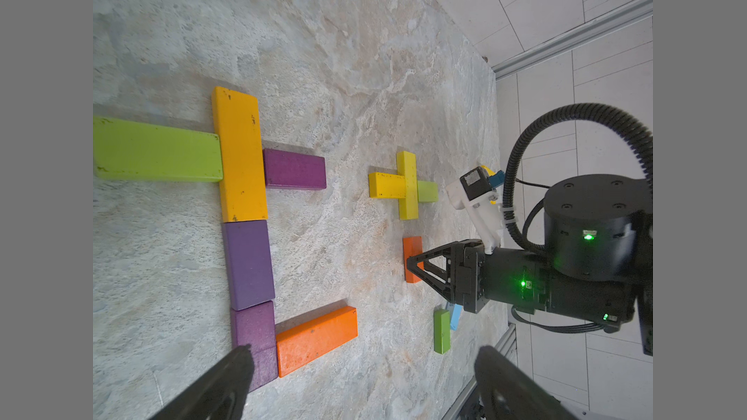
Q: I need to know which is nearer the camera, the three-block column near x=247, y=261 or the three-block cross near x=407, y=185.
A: The three-block column
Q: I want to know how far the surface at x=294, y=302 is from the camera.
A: 8.2 inches
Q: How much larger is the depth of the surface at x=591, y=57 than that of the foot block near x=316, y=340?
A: 16.7 inches
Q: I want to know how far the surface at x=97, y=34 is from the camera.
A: 5.2 inches
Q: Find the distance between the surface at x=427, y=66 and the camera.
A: 16.3 inches
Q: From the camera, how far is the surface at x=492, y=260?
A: 10.7 inches
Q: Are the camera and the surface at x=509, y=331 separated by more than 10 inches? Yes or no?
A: Yes
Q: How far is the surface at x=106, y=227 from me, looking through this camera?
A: 5.0 inches
